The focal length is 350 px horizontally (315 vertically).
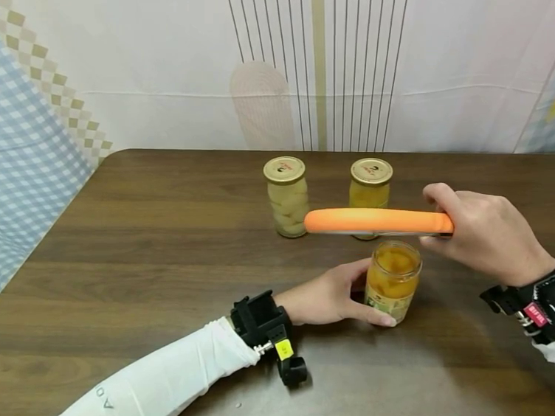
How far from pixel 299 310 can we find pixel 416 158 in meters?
0.438

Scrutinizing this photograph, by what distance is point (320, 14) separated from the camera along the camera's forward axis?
47.8cm

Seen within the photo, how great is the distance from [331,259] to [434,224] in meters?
0.235

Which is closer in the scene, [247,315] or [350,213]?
[350,213]

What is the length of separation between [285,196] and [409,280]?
0.686 feet

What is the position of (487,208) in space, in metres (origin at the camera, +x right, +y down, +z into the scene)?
(0.194, 0.001, 0.304)

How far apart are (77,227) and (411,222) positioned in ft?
1.775

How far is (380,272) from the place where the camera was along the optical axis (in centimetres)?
36.3

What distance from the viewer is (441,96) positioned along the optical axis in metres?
0.582

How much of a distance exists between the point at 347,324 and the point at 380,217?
0.731ft

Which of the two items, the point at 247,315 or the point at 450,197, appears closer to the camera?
the point at 450,197

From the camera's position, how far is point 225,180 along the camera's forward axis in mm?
677

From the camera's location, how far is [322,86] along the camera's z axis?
1.883 feet

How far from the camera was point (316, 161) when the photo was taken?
2.300 feet

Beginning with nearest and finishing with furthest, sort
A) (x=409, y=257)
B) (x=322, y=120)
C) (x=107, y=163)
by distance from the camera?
1. (x=409, y=257)
2. (x=322, y=120)
3. (x=107, y=163)

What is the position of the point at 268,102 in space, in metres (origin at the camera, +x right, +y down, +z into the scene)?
(-0.015, -0.205, 0.618)

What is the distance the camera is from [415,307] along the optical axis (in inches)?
17.70

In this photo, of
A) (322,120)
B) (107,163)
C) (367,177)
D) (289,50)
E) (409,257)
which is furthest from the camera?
(107,163)

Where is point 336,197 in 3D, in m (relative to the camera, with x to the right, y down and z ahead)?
(0.101, -0.020, 0.593)

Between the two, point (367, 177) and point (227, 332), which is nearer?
point (227, 332)

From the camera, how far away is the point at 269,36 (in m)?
0.515

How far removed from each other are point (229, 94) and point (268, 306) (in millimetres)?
403

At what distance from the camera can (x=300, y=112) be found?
62.6 centimetres
